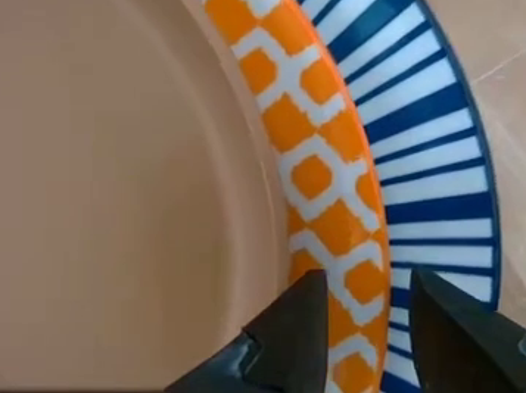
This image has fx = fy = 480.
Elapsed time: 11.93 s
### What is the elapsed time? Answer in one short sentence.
The elapsed time is 11.93 s.

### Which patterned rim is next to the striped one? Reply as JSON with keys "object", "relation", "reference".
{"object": "orange and white rim", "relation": "next to", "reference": "striped rim"}

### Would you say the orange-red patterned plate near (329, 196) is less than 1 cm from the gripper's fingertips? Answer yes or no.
No.

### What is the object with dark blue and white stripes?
a plate

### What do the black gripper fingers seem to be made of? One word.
Plastic

